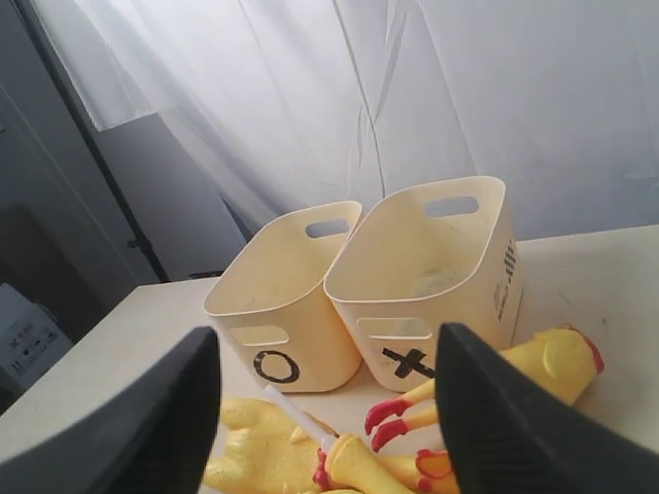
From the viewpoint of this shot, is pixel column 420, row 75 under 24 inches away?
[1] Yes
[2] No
2
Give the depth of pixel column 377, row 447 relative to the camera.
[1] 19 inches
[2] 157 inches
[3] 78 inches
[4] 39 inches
1
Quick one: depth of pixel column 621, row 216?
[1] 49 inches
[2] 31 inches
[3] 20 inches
2
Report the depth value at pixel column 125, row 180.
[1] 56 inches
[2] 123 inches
1
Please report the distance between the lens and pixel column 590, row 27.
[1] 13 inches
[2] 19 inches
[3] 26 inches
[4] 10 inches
3
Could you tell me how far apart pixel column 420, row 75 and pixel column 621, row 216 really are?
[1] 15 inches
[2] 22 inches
1
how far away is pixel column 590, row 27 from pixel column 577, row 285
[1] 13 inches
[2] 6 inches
1
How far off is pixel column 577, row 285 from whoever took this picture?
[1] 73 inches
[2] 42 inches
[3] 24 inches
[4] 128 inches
3
